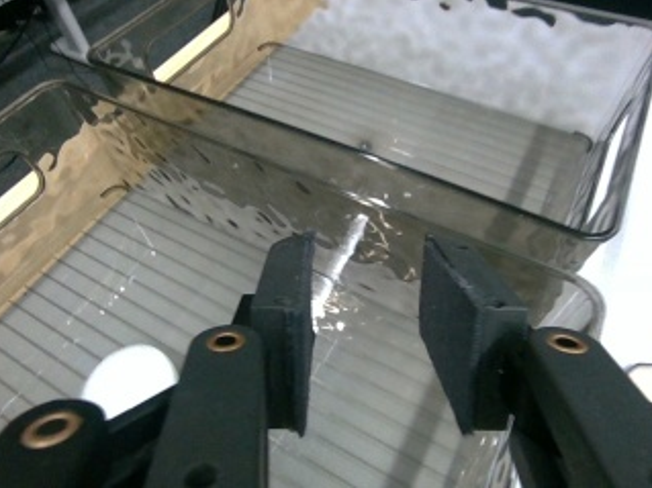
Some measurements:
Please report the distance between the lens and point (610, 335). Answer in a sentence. The photo places point (610, 335) at a depth of 8.2 in.
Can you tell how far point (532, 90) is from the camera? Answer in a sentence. Relative to the camera, point (532, 90) sits at a depth of 10.9 in.
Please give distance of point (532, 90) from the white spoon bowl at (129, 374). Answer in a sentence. Measured in 3D, the distance from point (532, 90) to the white spoon bowl at (129, 374) is 11.0 in.
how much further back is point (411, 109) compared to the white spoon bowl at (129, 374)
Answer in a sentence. Point (411, 109) is farther from the camera than the white spoon bowl at (129, 374) by 4.0 in.
